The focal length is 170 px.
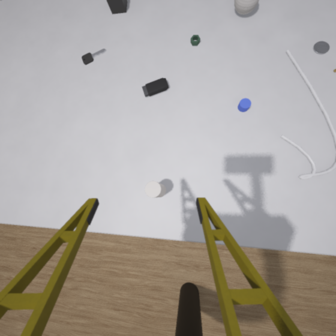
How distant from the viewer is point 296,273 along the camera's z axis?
754 mm

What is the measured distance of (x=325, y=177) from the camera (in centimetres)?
25.7

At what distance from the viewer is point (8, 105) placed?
0.36 meters

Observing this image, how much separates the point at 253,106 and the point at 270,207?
0.558 ft

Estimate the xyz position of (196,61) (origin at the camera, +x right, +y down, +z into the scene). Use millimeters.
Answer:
(54, -202, 320)

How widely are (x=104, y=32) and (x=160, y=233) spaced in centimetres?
42.5

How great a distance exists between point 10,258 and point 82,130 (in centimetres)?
111.1

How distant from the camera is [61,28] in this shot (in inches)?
14.88

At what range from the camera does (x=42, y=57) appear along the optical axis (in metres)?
0.37

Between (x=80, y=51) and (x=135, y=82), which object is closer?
(x=135, y=82)

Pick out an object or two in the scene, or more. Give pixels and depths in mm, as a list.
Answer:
- nut [194,38]: 324 mm
- coin [321,47]: 290 mm
- plug [155,87]: 309 mm
- cap [244,105]: 280 mm
- key [90,56]: 350 mm

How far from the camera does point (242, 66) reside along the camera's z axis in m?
0.30

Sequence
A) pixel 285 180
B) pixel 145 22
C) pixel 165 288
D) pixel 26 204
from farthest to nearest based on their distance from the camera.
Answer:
pixel 165 288
pixel 145 22
pixel 26 204
pixel 285 180

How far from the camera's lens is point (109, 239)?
889 mm

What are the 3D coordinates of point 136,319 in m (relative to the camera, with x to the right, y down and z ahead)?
(-0.151, 0.725, 0.809)

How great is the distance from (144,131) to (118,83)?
117 millimetres

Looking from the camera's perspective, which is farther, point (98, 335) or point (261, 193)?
point (98, 335)

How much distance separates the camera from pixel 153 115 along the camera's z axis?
1.026ft
